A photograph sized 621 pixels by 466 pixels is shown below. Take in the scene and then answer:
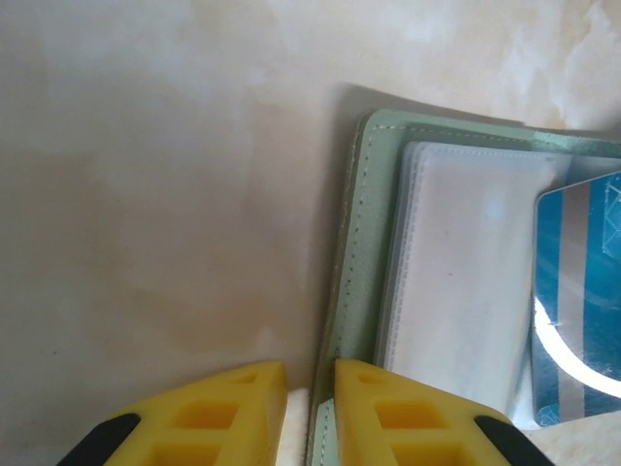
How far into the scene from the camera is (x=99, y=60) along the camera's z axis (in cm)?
5.9

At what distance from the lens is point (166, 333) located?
7.7 centimetres

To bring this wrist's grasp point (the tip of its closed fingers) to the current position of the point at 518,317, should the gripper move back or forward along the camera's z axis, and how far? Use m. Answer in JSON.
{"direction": "forward", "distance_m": 0.020}

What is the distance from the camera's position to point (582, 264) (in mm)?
109

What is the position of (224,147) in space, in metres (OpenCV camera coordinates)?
(-0.015, -0.017, 0.071)

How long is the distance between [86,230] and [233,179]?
0.03 meters

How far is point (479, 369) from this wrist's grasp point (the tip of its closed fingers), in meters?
0.06

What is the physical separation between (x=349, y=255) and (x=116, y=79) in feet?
0.18

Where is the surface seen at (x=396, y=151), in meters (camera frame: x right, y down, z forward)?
(0.020, -0.018, 0.083)

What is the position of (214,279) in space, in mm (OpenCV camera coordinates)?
(-18, 9, 78)

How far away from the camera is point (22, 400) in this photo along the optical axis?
69 mm

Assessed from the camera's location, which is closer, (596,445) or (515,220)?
(515,220)

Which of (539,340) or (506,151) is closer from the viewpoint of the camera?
(506,151)

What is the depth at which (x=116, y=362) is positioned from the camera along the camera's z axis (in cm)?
7.4

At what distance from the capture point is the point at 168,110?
66 mm

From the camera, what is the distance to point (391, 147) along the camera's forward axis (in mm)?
83

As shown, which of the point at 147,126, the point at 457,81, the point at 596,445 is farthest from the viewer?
the point at 596,445

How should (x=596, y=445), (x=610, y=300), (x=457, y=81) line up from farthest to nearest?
(x=596, y=445) > (x=610, y=300) > (x=457, y=81)

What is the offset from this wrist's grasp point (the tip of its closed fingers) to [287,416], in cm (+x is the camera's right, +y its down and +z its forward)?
(-0.5, 1.2, 0.3)

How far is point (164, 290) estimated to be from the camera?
0.07m

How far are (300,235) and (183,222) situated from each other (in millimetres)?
25

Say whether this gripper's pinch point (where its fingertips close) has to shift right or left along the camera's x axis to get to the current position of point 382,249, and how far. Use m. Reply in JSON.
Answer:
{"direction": "right", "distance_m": 0.017}

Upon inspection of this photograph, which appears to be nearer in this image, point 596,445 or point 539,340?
point 539,340

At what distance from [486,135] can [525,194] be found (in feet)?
0.07

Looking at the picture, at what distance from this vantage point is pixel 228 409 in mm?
70

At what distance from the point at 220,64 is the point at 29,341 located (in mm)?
59
